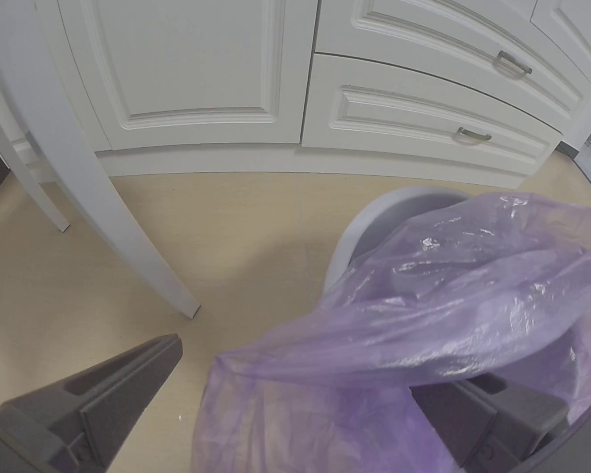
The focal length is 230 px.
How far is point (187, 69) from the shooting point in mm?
289

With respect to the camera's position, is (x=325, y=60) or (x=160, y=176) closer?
(x=325, y=60)

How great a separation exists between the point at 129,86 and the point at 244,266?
1.230ft

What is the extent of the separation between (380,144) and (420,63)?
18.0 cm

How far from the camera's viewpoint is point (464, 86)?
33.2 cm

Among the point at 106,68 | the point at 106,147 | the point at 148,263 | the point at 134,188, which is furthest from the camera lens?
the point at 134,188

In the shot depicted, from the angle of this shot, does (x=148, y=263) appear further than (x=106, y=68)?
No

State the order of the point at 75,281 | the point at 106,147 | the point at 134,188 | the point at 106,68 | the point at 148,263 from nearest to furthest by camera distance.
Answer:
the point at 148,263 → the point at 106,68 → the point at 75,281 → the point at 106,147 → the point at 134,188

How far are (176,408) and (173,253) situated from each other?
24.8 cm

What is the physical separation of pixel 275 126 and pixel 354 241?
343mm

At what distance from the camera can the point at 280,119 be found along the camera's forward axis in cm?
39.0

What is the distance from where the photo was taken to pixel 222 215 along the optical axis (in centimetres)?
43.0

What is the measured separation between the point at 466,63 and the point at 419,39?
0.11 m

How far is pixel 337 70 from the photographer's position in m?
0.32

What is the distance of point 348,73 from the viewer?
1.056ft

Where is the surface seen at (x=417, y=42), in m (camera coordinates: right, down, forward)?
(0.201, -0.309, 0.272)

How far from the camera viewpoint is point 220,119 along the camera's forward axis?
1.233 feet

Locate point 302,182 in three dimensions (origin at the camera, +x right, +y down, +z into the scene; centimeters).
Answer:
(1.5, -11.9, 50.1)

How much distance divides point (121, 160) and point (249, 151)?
0.977 ft

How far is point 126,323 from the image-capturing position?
0.29 metres

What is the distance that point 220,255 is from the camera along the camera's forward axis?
1.260 feet

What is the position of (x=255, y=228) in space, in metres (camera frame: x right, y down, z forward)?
(-0.075, -0.014, 0.422)

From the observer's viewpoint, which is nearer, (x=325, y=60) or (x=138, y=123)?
(x=325, y=60)
